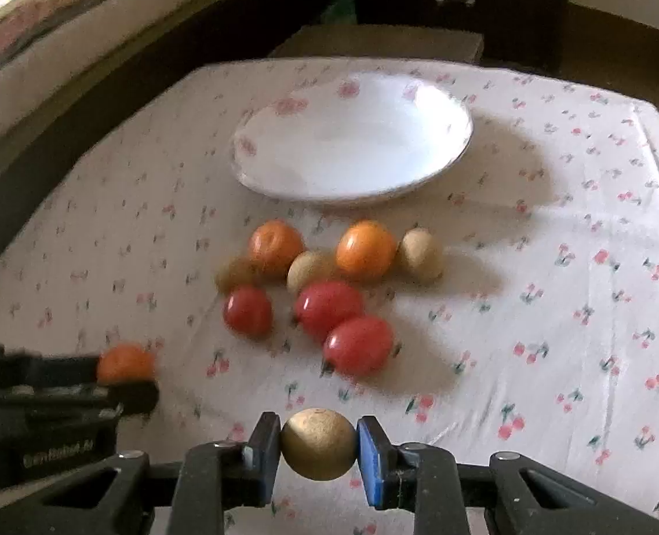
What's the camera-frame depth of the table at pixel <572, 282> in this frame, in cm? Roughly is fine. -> ~23 cm
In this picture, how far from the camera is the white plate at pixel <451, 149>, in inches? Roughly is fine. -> ~12 in
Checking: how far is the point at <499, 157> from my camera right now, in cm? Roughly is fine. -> ~32 cm
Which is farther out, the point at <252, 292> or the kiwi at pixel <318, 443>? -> the point at <252, 292>
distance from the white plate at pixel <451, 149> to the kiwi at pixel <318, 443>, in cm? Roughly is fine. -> ~24 cm
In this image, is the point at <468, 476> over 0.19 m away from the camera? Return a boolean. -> false
